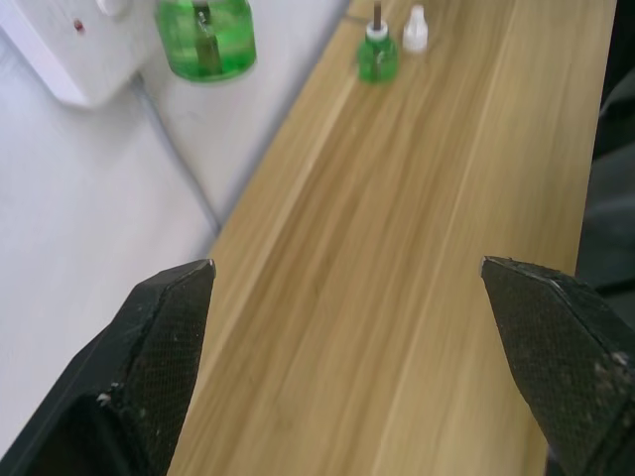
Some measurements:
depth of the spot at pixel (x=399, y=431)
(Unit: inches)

Its depth is about 10.9 in.

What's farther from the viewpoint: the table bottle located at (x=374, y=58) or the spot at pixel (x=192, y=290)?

The table bottle located at (x=374, y=58), by depth.

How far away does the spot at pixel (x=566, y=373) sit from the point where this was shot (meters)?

0.070 m.

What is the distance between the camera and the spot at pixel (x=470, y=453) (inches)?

I'd estimate 10.4 in.

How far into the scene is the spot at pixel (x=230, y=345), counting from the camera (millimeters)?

Depth: 329 mm.

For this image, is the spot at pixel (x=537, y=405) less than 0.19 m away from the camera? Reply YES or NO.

YES

